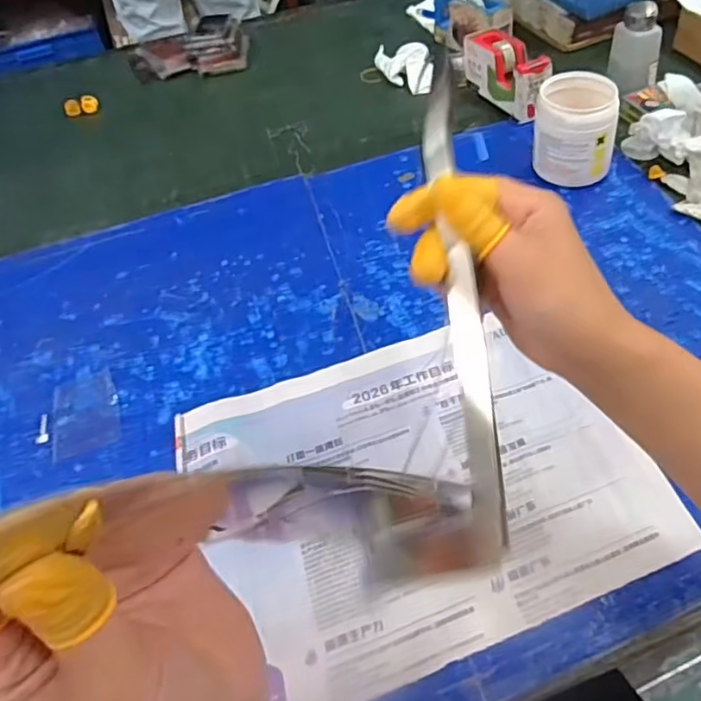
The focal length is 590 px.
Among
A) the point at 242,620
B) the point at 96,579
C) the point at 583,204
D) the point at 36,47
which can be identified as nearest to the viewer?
the point at 96,579

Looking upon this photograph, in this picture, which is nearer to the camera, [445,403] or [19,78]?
[445,403]

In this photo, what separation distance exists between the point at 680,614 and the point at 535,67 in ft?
2.112

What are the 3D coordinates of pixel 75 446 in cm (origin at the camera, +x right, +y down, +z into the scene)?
(-23.9, 8.3, 58.5)

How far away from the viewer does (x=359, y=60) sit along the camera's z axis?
0.943 meters

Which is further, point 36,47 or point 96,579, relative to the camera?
point 36,47

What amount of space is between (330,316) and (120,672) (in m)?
0.438

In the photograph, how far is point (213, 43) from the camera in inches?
38.87

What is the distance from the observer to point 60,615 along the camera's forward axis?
0.611 ft

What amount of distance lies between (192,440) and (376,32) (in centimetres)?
80.3

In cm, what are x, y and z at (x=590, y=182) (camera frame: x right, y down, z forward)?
(28.8, -20.2, 65.0)

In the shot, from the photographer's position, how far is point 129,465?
0.558m

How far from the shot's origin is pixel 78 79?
1.066 meters

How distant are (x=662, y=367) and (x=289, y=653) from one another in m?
0.320

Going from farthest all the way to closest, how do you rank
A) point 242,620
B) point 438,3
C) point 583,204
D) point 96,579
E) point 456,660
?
point 438,3, point 583,204, point 456,660, point 242,620, point 96,579

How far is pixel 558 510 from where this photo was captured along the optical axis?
0.449 meters

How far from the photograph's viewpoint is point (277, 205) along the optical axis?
0.750 m

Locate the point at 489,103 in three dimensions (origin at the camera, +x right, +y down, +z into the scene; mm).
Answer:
(204, -364, 812)

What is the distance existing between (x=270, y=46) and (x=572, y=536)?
3.127 ft

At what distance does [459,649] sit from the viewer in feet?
1.355

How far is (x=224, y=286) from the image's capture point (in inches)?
26.51

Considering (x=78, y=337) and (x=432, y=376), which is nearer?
(x=432, y=376)

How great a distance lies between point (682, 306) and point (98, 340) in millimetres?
598
